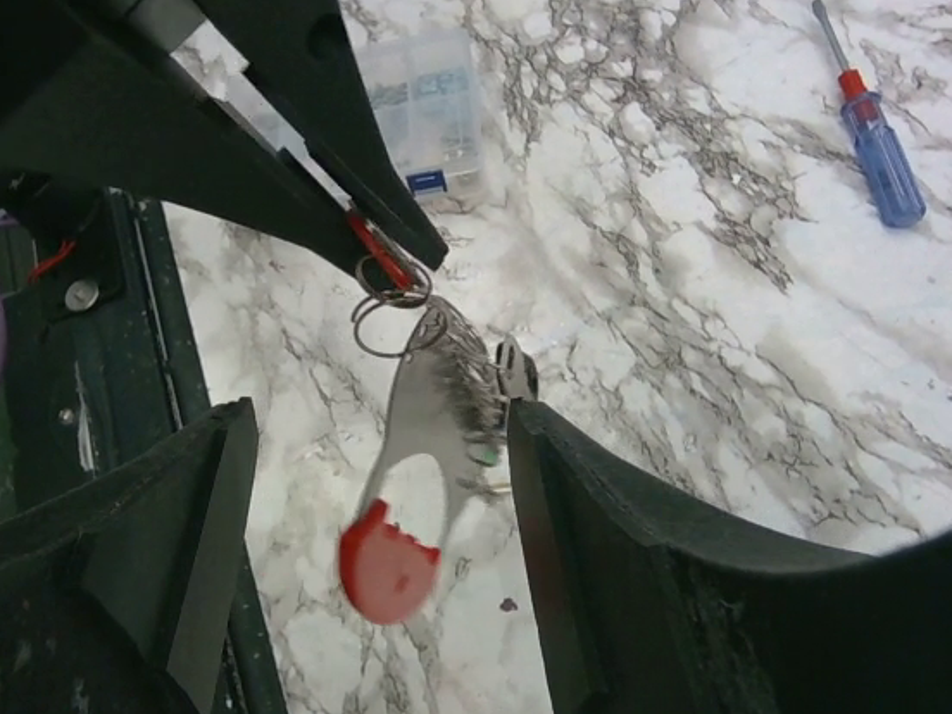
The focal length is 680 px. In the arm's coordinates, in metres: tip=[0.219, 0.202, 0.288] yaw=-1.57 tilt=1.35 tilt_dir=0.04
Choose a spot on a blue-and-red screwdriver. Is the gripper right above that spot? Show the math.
Blue-and-red screwdriver: pixel (885, 164)
Spot straight below the gripper: (492, 577)
Gap right in the picture ≈ 0.270 m
Gap up in the picture ≈ 0.234 m
Picture right, in the arm's axes = (cos(yaw), sin(yaw)) = (cos(-1.57), sin(-1.57)) = (0.001, -1.000)
Picture up, in the arm's axes = (-sin(yaw), cos(yaw)) = (1.000, 0.001)
Move = gap right × picture right + gap up × picture up = 0.270 × (0.001, -1.000) + 0.234 × (1.000, 0.001) = (0.234, -0.270) m
Target = tip + move = (0.219, 0.202) + (0.234, -0.270) = (0.453, -0.068) m
Distance to move = √(0.234² + (-0.270)²) = 0.357 m
Lined up (within 0.02 m)? 0.357 ≥ 0.02, so no
